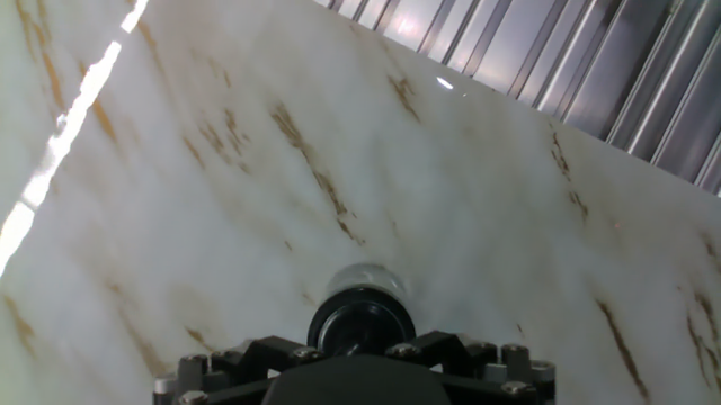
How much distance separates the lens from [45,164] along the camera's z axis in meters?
0.406

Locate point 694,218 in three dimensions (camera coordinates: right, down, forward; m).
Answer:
(0.263, 0.016, 0.406)

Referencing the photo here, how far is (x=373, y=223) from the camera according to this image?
40.7 centimetres

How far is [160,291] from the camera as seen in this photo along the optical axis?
0.407 metres

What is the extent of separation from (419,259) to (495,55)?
17.4cm

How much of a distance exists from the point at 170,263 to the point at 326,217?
0.129 m

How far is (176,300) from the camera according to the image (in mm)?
407

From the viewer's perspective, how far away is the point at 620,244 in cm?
40.6

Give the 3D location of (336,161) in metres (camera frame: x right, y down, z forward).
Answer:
(-0.022, -0.030, 0.407)

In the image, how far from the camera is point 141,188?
0.406m

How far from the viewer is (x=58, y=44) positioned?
40.5cm

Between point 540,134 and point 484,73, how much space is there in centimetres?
6.6

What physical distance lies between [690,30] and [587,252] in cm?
19.7

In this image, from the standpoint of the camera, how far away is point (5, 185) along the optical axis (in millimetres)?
405

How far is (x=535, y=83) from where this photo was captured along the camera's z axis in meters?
0.409

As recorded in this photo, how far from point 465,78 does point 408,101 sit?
4.9 cm

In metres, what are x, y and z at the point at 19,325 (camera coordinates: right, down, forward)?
(-0.274, 0.102, 0.406)

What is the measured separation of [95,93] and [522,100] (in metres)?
0.340
